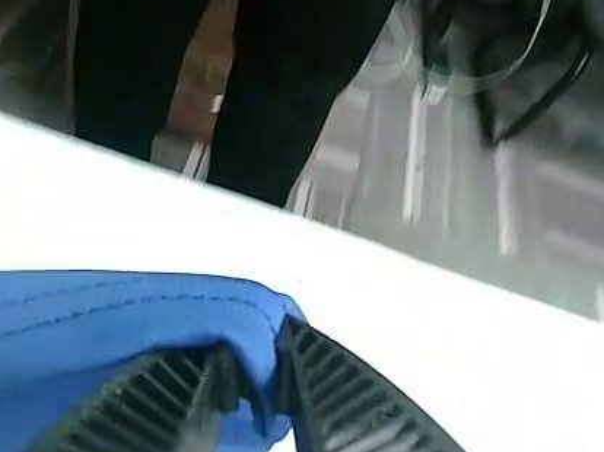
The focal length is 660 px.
estimated depth of pixel 552,289 (meters): 1.36
pixel 582,150 distance from viewpoint (meters): 1.68
pixel 434,178 depth (from camera) (meters): 1.47
pixel 552,289 / pixel 12,63 distance (meters): 1.18
pixel 12,63 depth (meters): 1.30
pixel 448,184 camera depth (meters): 1.47
foreground pick, pixel 127,442 vs pixel 482,105: pixel 127,442
